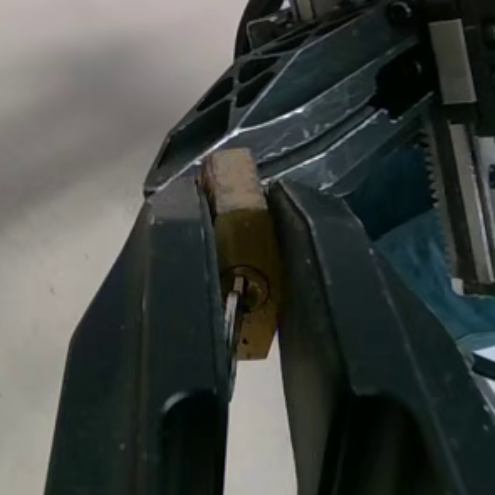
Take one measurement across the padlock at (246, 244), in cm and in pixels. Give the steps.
Physical size ≈ 3.1 cm
Opposite edges: (228, 150), (267, 354)
Size in pixels = √((267 - 228)² + (354 - 150)²) = 208 px
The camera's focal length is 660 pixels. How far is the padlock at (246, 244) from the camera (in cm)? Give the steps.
Distance from the camera = focal length × physical size / size in pixels = 660 × 3.1 / 208 = 9.8 cm
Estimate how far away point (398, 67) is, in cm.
14.5
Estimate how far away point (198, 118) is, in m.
0.124
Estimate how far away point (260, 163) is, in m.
0.120
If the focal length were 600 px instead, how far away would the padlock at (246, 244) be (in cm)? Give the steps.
Distance from the camera = focal length × physical size / size in pixels = 600 × 3.1 / 208 = 8.9 cm
